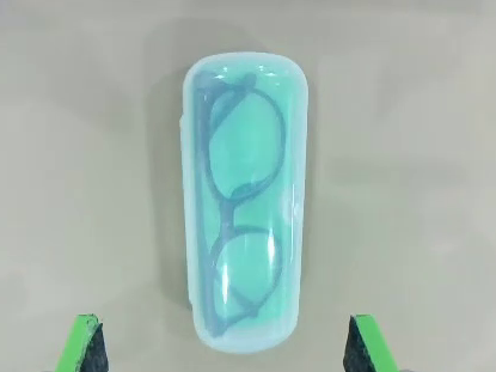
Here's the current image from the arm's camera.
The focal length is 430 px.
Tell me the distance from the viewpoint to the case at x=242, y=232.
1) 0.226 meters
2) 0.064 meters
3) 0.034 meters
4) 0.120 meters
1
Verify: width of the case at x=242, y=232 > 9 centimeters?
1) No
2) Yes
1
